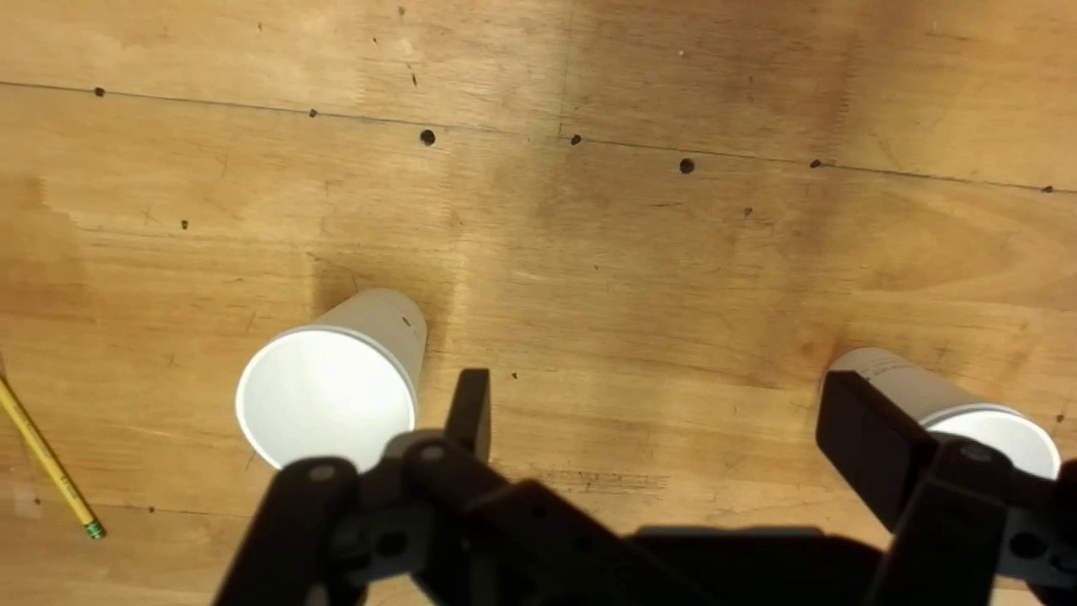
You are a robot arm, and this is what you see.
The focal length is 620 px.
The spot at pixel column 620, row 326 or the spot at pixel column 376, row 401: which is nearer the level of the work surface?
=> the spot at pixel column 620, row 326
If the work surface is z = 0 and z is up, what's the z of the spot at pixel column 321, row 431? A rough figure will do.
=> 10 cm
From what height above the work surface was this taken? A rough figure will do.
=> 39 cm
